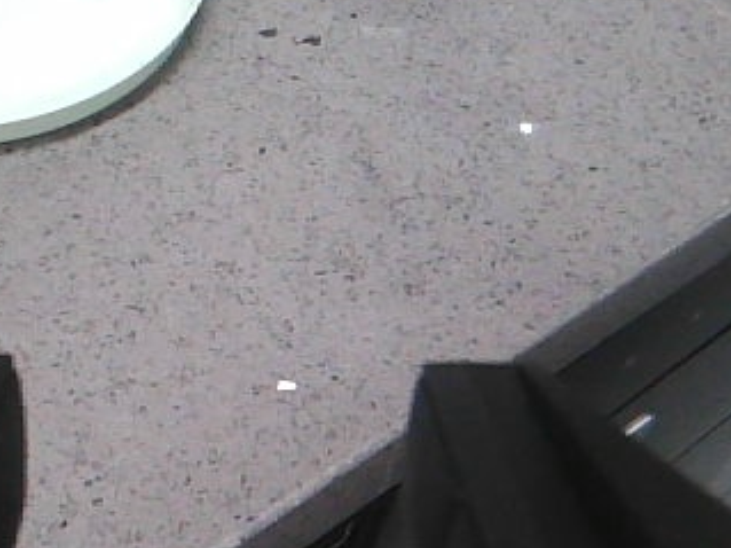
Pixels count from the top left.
The distance from the camera to the surface at (x=571, y=452) is 99 mm.
By my estimate, the surface at (x=633, y=118) is 422 mm from the camera.
The real-world distance between the surface at (x=665, y=214) and the surface at (x=438, y=356) is approximately 100 mm.
Seen from the camera, the surface at (x=665, y=214) lies at a depth of 396 mm.
The z-distance from the camera to the surface at (x=684, y=51) is 444 mm.
From the surface at (x=642, y=79) to the surface at (x=633, y=118) it is 22 mm.
